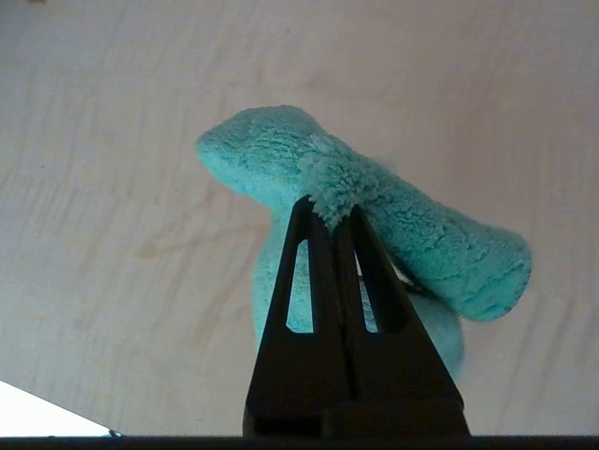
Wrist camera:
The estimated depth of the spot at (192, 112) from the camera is 374 mm.
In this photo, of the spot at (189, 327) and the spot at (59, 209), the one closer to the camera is the spot at (189, 327).
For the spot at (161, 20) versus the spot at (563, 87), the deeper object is the spot at (161, 20).
